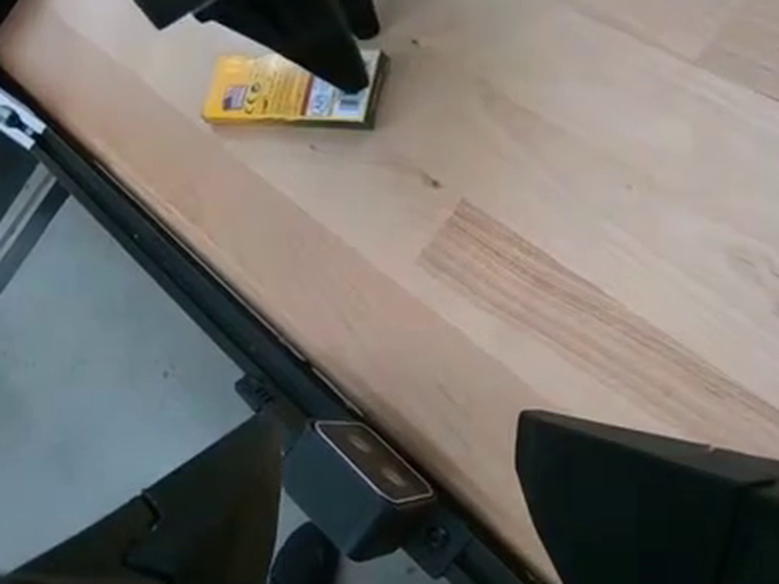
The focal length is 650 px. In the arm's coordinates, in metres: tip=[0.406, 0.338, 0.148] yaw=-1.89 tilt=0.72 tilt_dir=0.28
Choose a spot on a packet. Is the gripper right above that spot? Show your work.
Packet: at (261, 92)
Spot straight below the gripper: (559, 460)
Offset right in the picture ≈ -0.136 m
Offset up in the picture ≈ 0.190 m
Picture right, in the arm's axes = (cos(yaw), sin(yaw)) = (cos(-1.89), sin(-1.89)) = (-0.314, -0.949)
Picture up, in the arm's axes = (-sin(yaw), cos(yaw)) = (0.949, -0.314)
Move = offset right · picture right + offset up · picture up = -0.136 · (-0.314, -0.949) + 0.190 · (0.949, -0.314) = (0.223, 0.069) m
Target = tip + move = (0.406, 0.338) + (0.223, 0.069) = (0.629, 0.407) m
Length of the move = √(0.223² + 0.069²) = 0.233 m
Lined up (within 0.02 m)? 0.233 ≥ 0.02, so no
